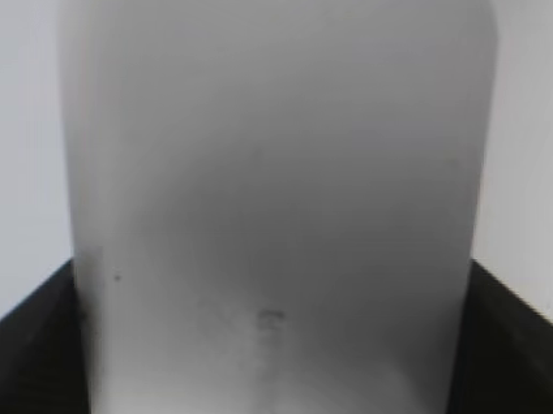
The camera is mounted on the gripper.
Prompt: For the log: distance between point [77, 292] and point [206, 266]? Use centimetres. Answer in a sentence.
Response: From point [77, 292] to point [206, 266] it is 2 centimetres.

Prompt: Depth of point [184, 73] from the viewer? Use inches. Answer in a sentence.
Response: In camera coordinates, point [184, 73] has a depth of 4 inches.

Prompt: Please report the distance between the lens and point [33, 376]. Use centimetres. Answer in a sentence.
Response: The distance from the camera to point [33, 376] is 9 centimetres.

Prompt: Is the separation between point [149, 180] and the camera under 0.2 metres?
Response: Yes.

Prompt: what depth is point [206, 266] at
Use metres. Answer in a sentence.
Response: The distance from the camera to point [206, 266] is 0.10 metres.

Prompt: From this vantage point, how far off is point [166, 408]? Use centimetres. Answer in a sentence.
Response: From where the picture was taken, point [166, 408] is about 11 centimetres away.

